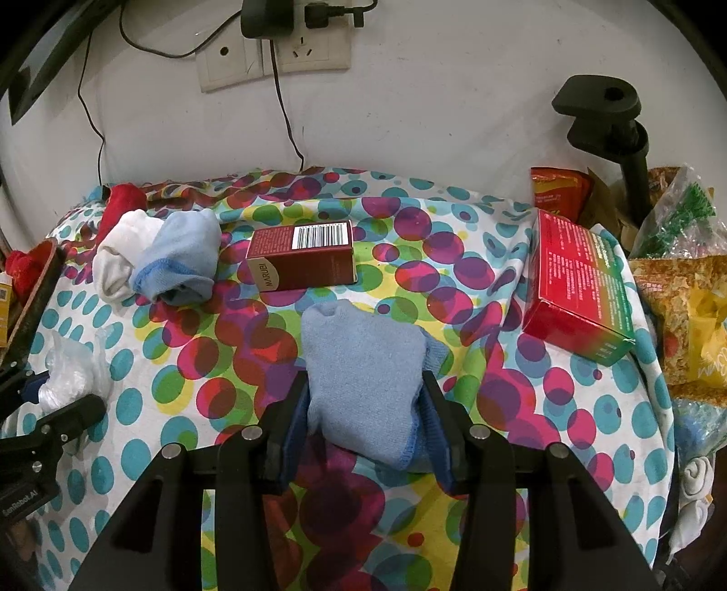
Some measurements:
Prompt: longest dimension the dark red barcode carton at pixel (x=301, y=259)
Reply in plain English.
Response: 60 millimeters or so.

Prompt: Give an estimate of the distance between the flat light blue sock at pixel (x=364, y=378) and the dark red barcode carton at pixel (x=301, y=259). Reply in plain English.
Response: Just about 83 millimeters.

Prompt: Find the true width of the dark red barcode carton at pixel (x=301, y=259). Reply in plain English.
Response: Roughly 39 millimeters.

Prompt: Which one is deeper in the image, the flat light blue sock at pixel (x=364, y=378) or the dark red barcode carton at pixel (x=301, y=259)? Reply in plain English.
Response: It's the dark red barcode carton.

